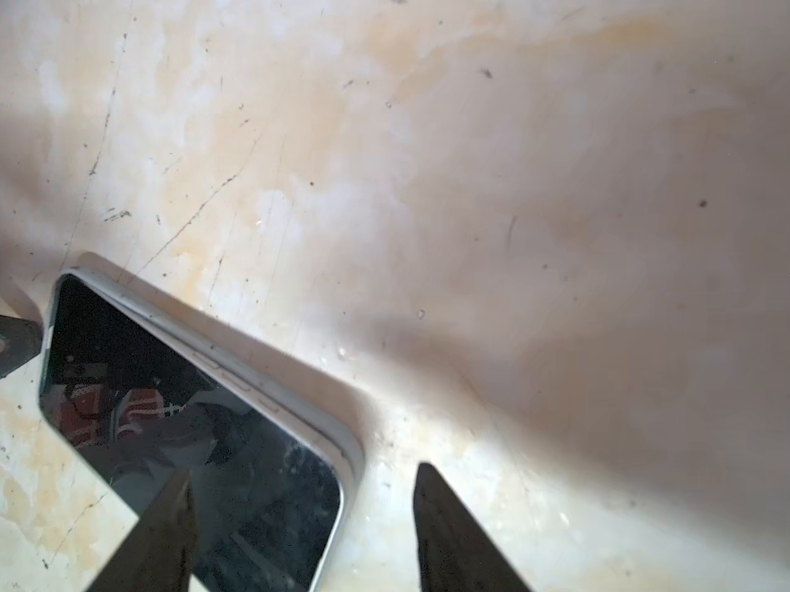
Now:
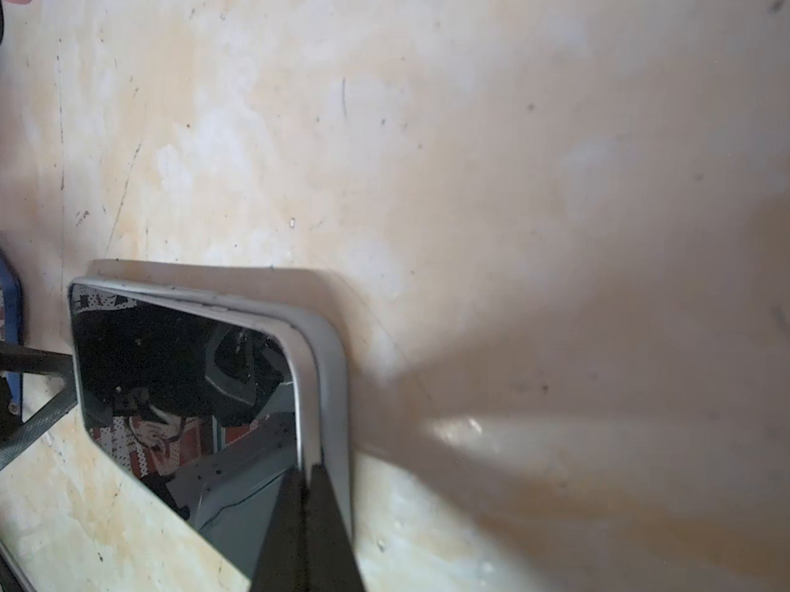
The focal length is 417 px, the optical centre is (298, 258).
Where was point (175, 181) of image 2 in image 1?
[277, 229]
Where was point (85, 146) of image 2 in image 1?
[146, 145]
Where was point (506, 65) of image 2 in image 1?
[670, 269]
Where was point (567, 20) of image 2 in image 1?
[728, 259]
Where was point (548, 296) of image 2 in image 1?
[654, 442]
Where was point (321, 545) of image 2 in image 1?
on the gripper
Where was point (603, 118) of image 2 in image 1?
[734, 335]
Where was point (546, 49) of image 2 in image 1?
[705, 271]
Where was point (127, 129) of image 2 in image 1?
[219, 153]
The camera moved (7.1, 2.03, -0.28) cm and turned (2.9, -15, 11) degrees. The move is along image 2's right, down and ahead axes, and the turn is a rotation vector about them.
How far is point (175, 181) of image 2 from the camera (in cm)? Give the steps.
Same point in image 1: (277, 229)
Lens distortion: small
Corrected for the turn = (277, 229) rotated by (-2.9, 15, -11) degrees = (384, 244)
Parallax in x = 384 - 175 = 209 px
Pixels from centre = 384 - 298 = 86 px
Depth = (focal length × move right - pixels from centre × move ahead) / parallax = (417 × 7.1 - 86 × (-0.28)) / 209 = (2960.7 - (-24.08)) / 209 = 2984.78 / 209 = 14.3 cm
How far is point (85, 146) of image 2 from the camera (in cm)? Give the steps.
Same point in image 1: (146, 145)
Lens distortion: small
Corrected for the turn = (146, 145) rotated by (-2.9, 15, -11) degrees = (247, 192)
Parallax in x = 247 - 85 = 162 px
Pixels from centre = 247 - 298 = -51 px
Depth = (focal length × move right - pixels from centre × move ahead) / parallax = (417 × 7.1 - (-51) × (-0.28)) / 162 = (2960.7 - 14.28) / 162 = 2946.42 / 162 = 18.2 cm
